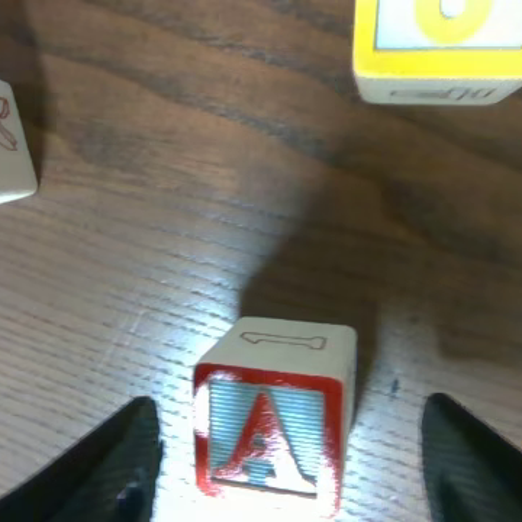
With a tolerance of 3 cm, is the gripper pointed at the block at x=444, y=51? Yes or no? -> no
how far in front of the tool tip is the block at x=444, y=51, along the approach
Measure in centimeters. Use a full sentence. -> For the fingertips to be even with the block at x=444, y=51, the arm must advance 0.7 cm.
